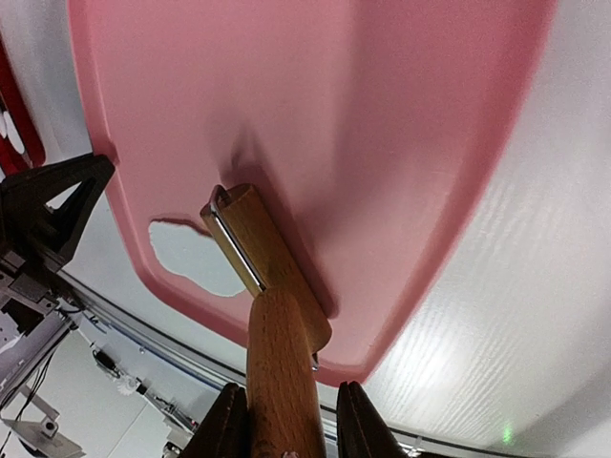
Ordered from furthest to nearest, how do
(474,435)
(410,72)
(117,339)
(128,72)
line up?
(117,339)
(474,435)
(128,72)
(410,72)

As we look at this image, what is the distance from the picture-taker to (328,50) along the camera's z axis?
0.107 meters

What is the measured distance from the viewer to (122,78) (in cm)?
15.6

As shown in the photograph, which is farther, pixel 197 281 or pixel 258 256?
pixel 197 281

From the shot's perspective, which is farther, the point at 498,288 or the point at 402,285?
the point at 402,285

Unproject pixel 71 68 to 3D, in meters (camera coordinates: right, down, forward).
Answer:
(-0.157, -0.112, 0.171)

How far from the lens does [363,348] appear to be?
0.214m

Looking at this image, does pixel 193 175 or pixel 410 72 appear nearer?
pixel 410 72

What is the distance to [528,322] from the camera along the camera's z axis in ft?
0.457

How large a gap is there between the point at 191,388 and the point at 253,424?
510mm

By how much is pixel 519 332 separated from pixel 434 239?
8.1 cm

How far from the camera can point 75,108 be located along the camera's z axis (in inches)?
7.64

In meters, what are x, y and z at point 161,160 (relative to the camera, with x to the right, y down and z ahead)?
(-0.082, -0.042, 0.184)

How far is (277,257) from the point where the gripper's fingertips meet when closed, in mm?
77

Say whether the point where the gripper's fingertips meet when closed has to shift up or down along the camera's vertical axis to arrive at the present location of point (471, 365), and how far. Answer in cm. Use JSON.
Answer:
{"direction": "down", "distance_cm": 3.6}

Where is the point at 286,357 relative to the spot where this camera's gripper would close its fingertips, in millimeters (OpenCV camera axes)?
(-6, -7, 15)

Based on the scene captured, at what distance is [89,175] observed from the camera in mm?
188

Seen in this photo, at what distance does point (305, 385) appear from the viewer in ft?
0.325

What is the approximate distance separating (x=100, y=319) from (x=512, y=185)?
24.55 inches

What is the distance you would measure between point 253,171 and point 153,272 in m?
0.186

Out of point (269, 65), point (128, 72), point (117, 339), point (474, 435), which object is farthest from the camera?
point (117, 339)

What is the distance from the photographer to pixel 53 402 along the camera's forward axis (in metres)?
1.206

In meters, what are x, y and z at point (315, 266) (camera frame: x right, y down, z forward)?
(0.009, 0.020, 0.181)

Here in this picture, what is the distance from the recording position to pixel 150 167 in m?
0.192

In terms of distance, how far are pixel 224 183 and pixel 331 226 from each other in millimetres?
62

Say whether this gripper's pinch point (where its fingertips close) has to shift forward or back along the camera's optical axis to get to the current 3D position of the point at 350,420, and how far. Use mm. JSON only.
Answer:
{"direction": "back", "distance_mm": 25}

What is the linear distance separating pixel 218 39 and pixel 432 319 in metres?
0.176
